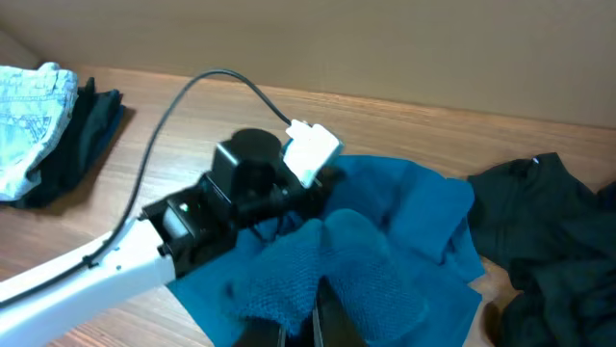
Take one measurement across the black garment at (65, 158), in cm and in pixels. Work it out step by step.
True span ≈ 26.1 cm
Edge pixels: (35, 208), (106, 93)
Apparent span = √((106 - 35)² + (208 - 93)²) = 135 px
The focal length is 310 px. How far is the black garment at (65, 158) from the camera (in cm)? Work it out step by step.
Distance = focal length · true span / apparent span = 310 · 26.1 / 135 = 59.9 cm
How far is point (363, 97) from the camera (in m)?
0.567
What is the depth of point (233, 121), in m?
0.608
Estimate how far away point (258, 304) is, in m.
0.072
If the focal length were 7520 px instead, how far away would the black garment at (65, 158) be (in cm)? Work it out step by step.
Distance = focal length · true span / apparent span = 7520 · 26.1 / 135 = 1453.9 cm
